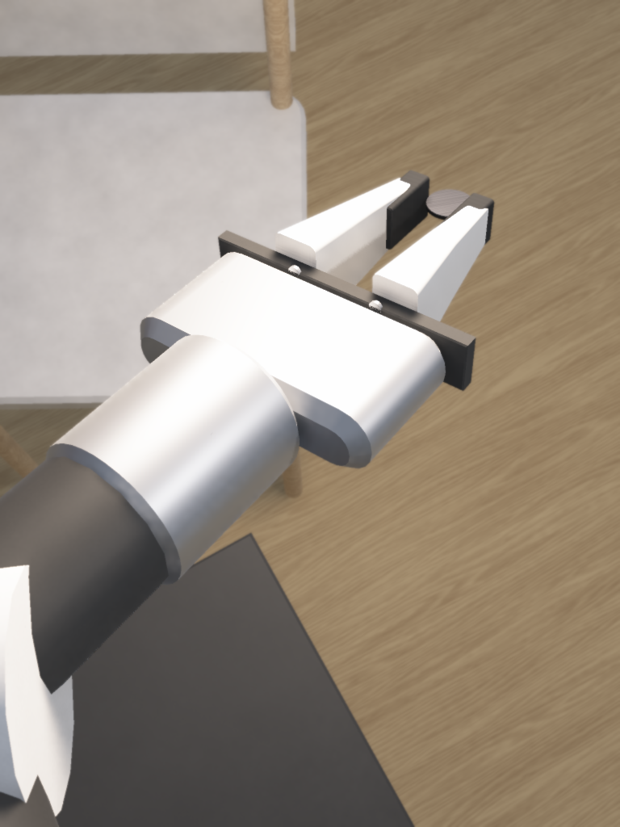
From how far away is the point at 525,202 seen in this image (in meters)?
1.723

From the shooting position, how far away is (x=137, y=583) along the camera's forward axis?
26.6 centimetres

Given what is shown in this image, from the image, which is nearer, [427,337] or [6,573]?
[6,573]

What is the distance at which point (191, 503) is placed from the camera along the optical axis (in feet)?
0.896

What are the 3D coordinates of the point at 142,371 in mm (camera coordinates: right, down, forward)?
(-50, -12, 298)

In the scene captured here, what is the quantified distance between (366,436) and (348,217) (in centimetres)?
10.0

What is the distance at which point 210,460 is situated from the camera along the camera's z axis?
27.8cm

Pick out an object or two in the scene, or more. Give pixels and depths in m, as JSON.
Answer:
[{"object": "coin", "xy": [445, 203], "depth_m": 0.386}]

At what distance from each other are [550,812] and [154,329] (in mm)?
1276

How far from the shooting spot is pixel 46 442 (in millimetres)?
1586

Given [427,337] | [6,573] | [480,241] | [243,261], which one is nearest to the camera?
[6,573]

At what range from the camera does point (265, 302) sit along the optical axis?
33.1 cm

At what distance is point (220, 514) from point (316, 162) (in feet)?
5.074

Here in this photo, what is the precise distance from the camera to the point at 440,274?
13.42 inches

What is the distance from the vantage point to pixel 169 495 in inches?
10.57

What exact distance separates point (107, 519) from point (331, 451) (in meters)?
0.075

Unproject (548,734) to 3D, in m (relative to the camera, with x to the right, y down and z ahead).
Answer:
(0.343, 0.461, 1.427)

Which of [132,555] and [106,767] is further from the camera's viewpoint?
[106,767]
